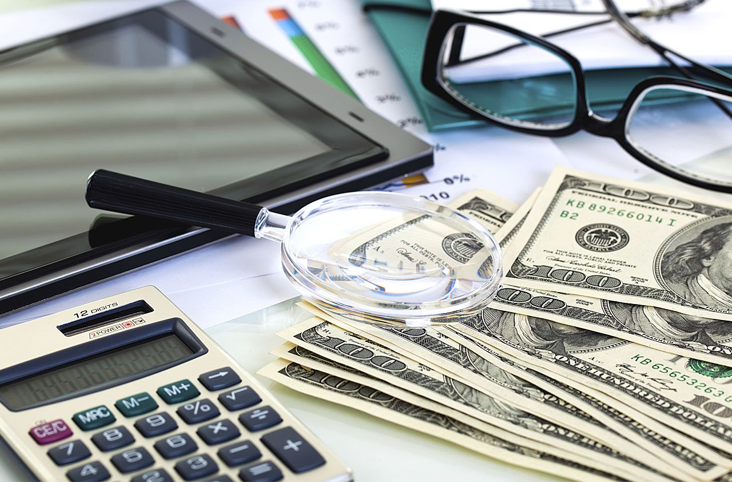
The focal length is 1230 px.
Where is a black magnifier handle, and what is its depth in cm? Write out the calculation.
Pixel: (169, 203)
Edges: (87, 185), (255, 220)
Apparent span = √((255 − 87)² + (220 − 185)²) = 172 px
Real span ≈ 5.0 cm
Depth = focal length × real span ÷ apparent span = 1230 × 5.0 ÷ 172 = 35.8 cm
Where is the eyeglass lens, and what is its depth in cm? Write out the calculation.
Pixel: (508, 78)
Edges: (442, 47), (575, 110)
Apparent span = √((575 − 442)² + (110 − 47)²) = 147 px
Real span ≈ 5.4 cm
Depth = focal length × real span ÷ apparent span = 1230 × 5.4 ÷ 147 = 45.2 cm
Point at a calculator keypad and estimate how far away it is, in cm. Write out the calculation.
Pixel: (183, 439)
Edges: (34, 437), (302, 437)
Apparent span = 302 − 34 = 268 px
Real span ≈ 6.4 cm
Depth = focal length × real span ÷ apparent span = 1230 × 6.4 ÷ 268 = 29.4 cm
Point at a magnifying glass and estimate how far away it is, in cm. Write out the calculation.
Pixel: (344, 248)
Edges: (86, 186), (499, 280)
Apparent span = √((499 − 86)² + (280 − 186)²) = 424 px
Real span ≈ 12.2 cm
Depth = focal length × real span ÷ apparent span = 1230 × 12.2 ÷ 424 = 35.4 cm
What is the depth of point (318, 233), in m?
0.360
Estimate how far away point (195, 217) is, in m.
0.354
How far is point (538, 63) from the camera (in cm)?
44.3
